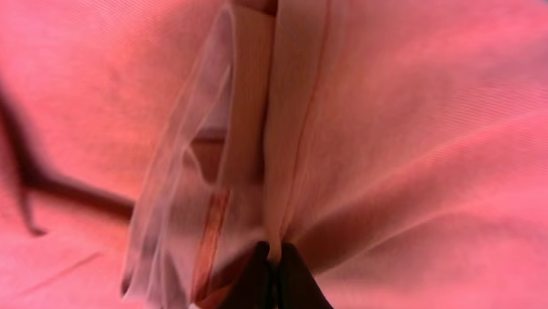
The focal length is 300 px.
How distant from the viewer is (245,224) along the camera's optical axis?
0.104 meters

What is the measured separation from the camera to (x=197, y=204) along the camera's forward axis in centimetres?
10.2

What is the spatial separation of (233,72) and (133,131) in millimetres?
40

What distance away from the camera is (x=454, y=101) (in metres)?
0.102

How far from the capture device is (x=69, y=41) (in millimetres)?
91

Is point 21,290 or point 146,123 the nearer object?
point 146,123

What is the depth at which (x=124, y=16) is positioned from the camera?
9.0cm

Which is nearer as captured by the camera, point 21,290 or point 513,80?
point 513,80

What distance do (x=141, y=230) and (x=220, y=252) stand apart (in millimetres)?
31

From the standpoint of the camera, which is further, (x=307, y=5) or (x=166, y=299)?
(x=166, y=299)

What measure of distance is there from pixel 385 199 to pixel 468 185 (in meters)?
0.034

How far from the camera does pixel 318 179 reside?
106mm

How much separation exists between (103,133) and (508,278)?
17.5cm

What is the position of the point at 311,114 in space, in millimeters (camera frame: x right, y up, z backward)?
(13, 14, -100)

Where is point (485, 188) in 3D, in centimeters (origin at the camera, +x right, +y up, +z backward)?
(8.2, -1.3, -11.5)

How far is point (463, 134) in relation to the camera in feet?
0.350

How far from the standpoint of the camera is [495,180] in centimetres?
11.3

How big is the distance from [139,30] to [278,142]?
0.184ft

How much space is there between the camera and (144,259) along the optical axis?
0.112 metres

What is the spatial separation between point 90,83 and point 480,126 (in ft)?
0.443

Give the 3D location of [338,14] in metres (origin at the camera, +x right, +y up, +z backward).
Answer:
(0.020, 0.043, -0.090)
